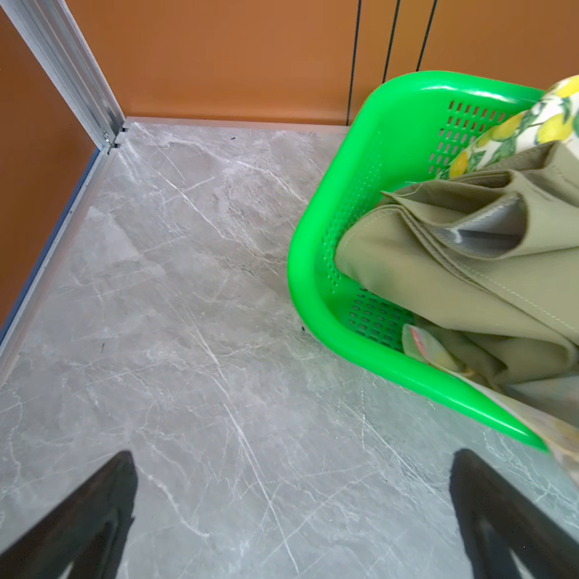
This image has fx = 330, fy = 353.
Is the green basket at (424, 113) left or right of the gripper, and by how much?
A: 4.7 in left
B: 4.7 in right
B

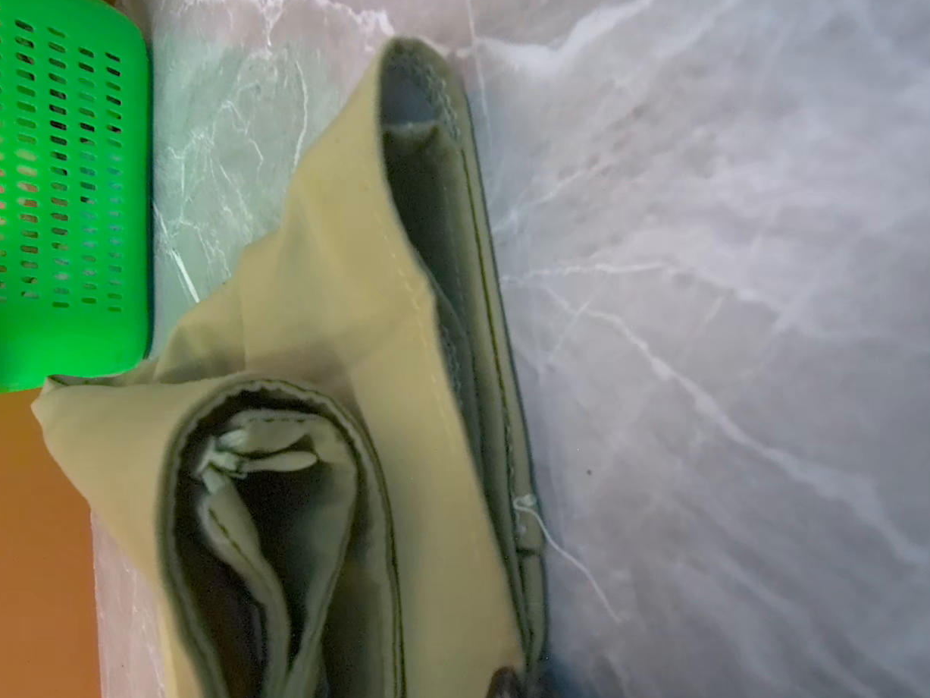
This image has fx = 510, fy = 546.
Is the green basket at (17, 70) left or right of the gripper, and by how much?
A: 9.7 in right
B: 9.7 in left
B

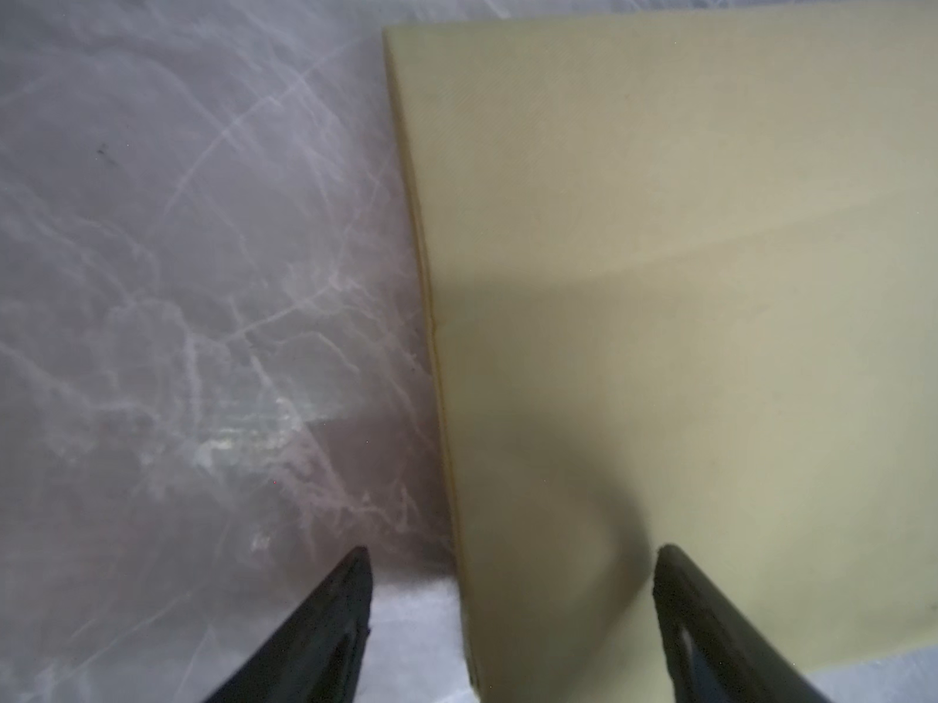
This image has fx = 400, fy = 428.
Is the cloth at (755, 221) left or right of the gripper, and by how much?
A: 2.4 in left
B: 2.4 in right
B

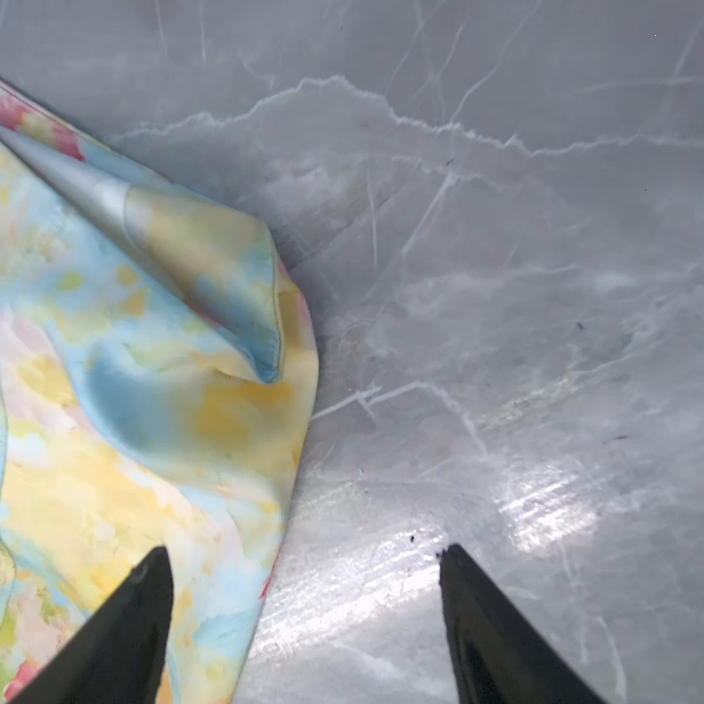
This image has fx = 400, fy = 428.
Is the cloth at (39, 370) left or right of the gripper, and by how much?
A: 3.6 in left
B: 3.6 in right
A

